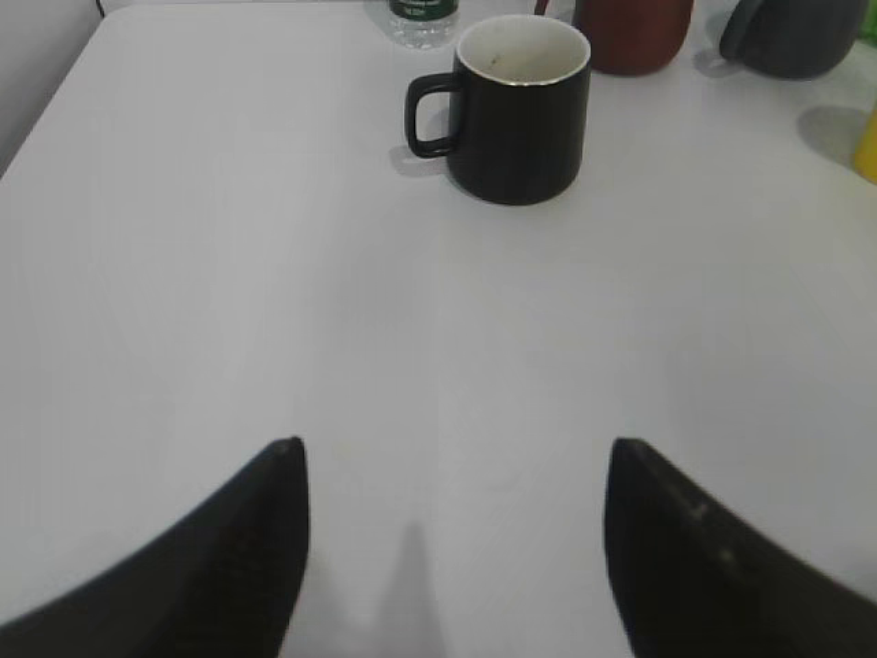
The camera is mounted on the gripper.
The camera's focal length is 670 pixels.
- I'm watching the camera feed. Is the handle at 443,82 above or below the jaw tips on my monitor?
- Above
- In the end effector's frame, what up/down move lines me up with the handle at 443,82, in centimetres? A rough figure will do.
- Up by 6 cm
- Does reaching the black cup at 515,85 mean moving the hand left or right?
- Right
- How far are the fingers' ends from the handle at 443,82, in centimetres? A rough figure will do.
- ~33 cm
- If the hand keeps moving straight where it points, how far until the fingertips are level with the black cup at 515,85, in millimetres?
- ~296 mm
